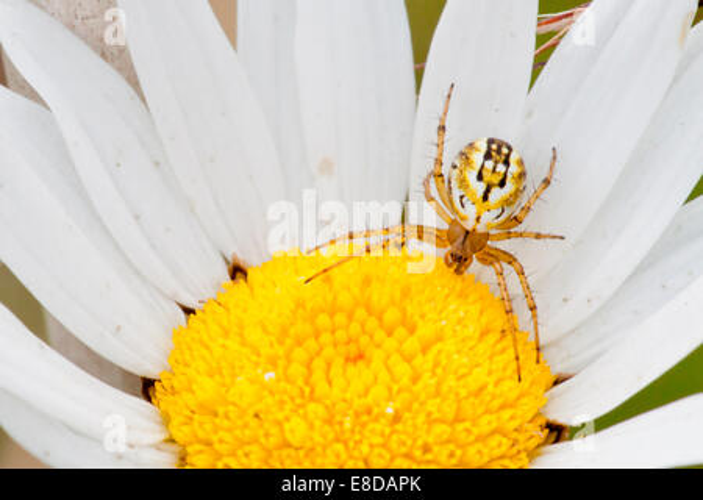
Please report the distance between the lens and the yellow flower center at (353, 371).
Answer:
Roughly 6 cm
